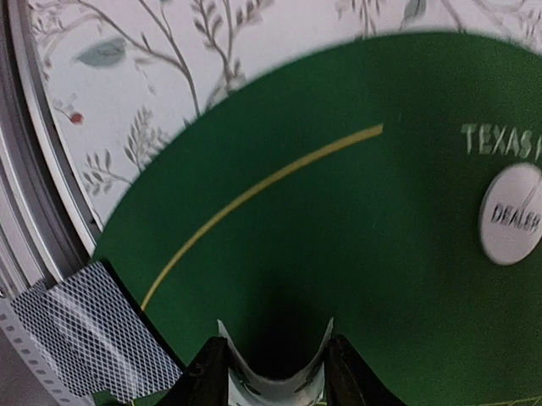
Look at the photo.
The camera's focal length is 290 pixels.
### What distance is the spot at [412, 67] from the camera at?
9.5 cm

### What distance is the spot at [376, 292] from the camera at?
11.5 cm

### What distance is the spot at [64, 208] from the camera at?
13.3 cm

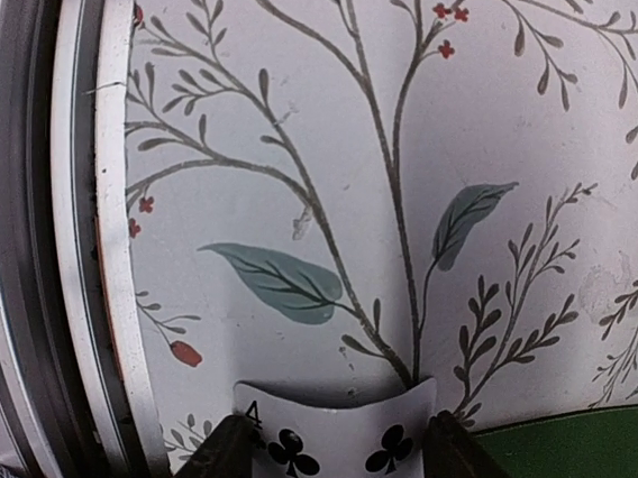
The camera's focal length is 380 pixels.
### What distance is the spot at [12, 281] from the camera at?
8.8 cm

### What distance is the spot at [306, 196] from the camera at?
8.5 cm

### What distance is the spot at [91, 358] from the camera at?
10.2 cm

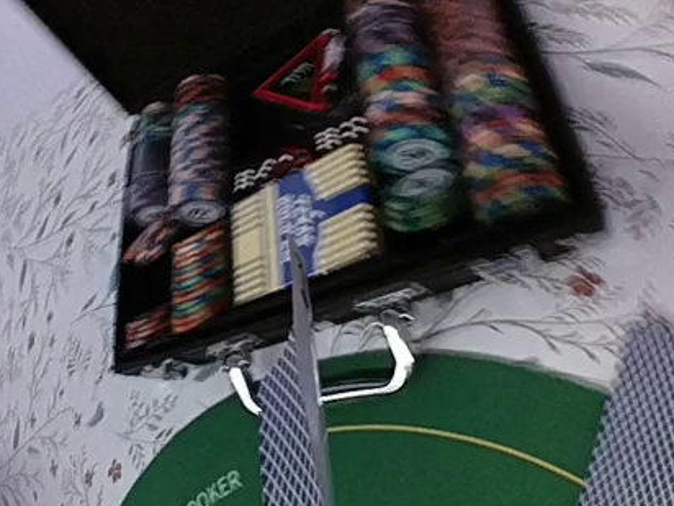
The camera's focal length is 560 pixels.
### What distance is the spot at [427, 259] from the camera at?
23.3 cm

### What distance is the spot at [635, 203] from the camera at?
22.2 cm

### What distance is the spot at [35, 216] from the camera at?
55.9 cm

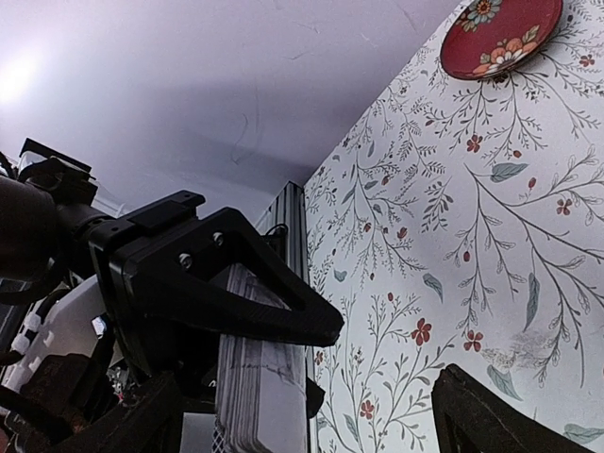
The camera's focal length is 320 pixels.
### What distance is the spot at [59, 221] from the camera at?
15.6 cm

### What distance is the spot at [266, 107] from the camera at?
52.5 cm

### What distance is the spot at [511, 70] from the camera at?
23.0 cm

